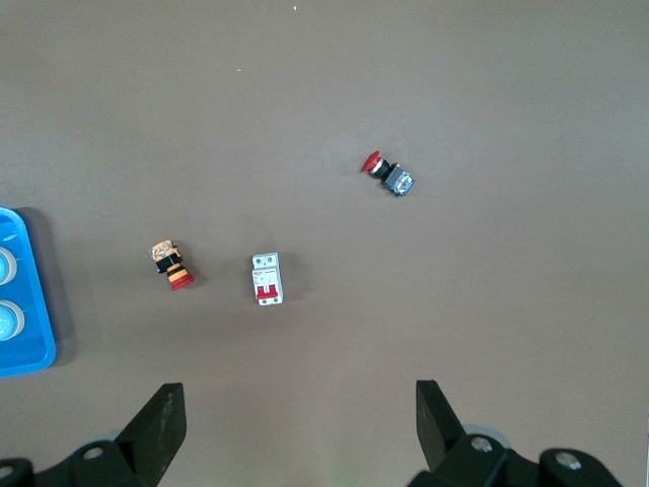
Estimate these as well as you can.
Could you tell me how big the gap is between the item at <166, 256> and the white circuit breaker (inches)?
3.9 inches
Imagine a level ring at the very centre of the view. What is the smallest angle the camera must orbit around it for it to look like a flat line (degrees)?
83°
